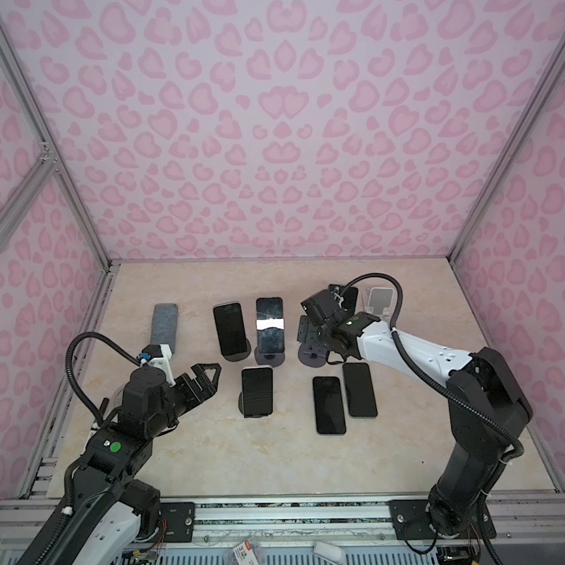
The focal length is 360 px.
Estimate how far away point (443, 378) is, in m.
0.509
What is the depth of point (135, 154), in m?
0.976
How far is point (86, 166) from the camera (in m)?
0.991
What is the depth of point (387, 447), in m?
0.852
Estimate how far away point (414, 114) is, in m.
0.912
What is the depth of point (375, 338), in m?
0.617
